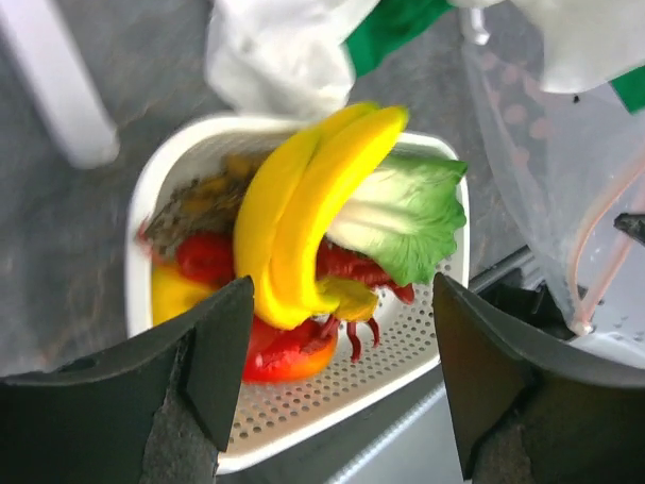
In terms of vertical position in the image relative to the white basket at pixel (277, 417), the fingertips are further up.
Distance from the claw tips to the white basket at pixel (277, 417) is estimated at 232 mm.
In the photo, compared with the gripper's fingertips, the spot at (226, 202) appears higher.
